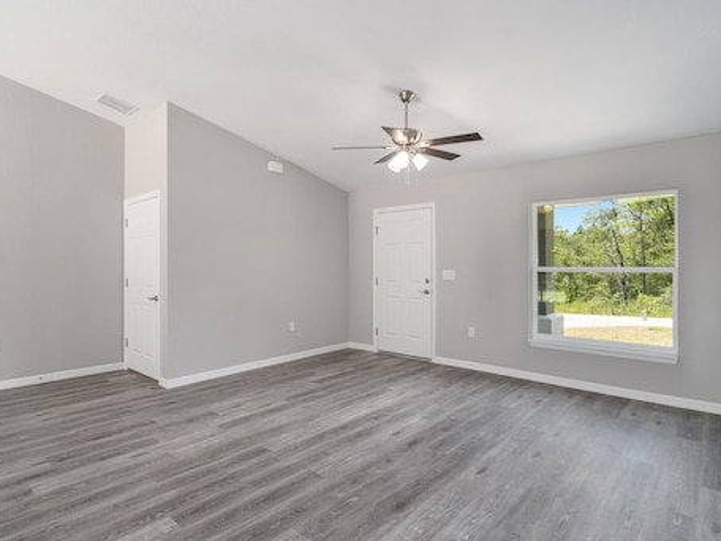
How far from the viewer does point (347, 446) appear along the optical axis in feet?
9.99

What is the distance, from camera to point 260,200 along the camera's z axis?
5.41 metres

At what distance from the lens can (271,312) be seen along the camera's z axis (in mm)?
5547

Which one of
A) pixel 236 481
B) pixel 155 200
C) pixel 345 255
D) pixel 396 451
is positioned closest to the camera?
pixel 236 481

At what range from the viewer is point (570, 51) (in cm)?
296

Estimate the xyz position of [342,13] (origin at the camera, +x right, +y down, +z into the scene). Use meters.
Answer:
(-0.13, -1.74, 2.88)

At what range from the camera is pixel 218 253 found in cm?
495

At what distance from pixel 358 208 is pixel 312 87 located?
288 cm

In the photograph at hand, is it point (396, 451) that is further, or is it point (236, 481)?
point (396, 451)

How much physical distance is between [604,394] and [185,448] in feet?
13.0

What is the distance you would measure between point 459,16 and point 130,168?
426cm

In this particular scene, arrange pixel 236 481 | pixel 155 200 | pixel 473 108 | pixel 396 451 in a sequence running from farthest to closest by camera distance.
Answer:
pixel 155 200 → pixel 473 108 → pixel 396 451 → pixel 236 481

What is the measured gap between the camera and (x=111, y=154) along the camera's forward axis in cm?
518

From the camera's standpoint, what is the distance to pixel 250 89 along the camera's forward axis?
4.06 meters

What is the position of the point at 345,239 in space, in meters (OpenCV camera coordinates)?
(-0.25, -0.48, 6.71)

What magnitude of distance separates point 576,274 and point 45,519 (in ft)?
16.0

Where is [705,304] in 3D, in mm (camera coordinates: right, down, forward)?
(3078, 307, 3925)

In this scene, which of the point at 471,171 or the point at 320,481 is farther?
the point at 471,171

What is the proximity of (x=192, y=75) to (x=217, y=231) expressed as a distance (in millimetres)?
1711

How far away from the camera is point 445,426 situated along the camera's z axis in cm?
348

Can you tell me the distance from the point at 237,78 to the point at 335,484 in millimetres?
3496

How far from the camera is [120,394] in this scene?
421cm
